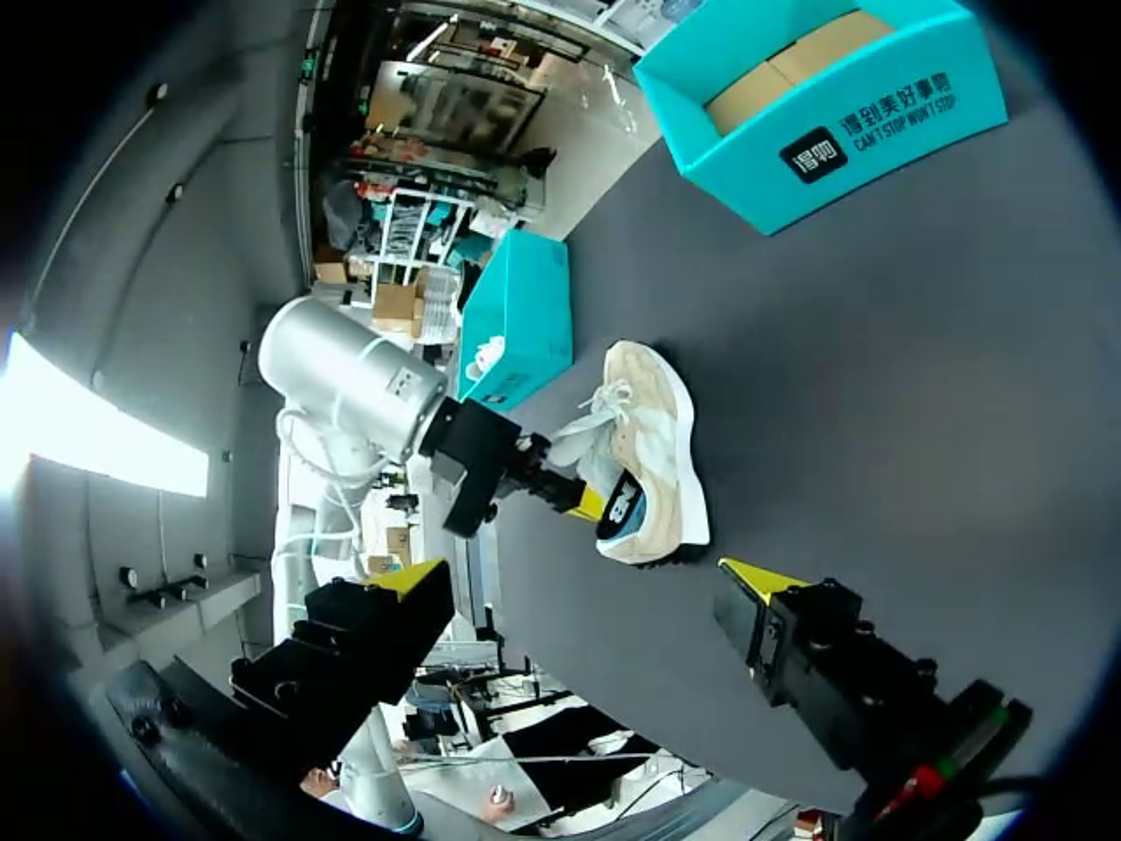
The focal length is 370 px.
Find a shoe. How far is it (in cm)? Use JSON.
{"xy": [633, 442], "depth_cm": 39.0}
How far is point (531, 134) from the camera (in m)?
3.469
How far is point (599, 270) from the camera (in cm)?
62.5
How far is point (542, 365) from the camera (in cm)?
68.8
